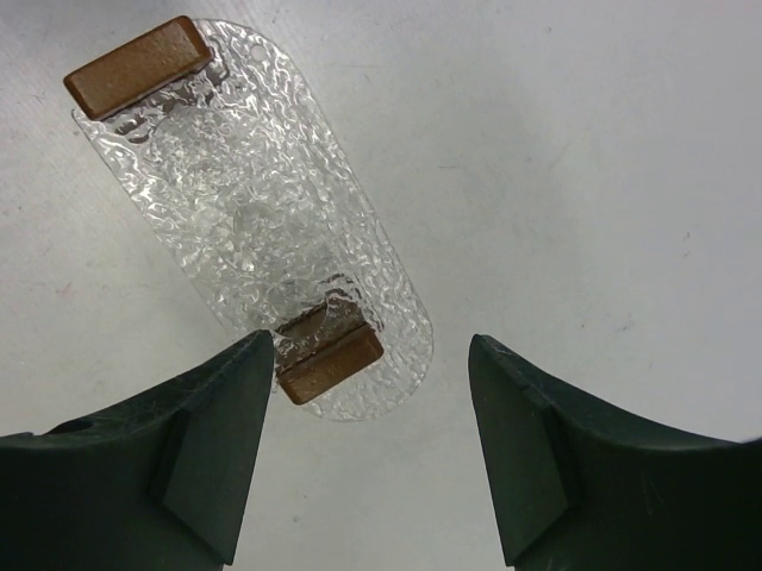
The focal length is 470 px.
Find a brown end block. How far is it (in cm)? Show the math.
Position in the image: (170, 52)
Opposite edges: (76, 101), (200, 36)
Size in pixels = sqrt((200 - 76)**2 + (101 - 36)**2) = 140 px
True size ~ 5.9 cm
Depth = focal length * true size / size in pixels = 470 * 5.9 / 140 = 19.8 cm
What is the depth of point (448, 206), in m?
0.336
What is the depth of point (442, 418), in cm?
39.0
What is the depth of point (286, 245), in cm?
31.5
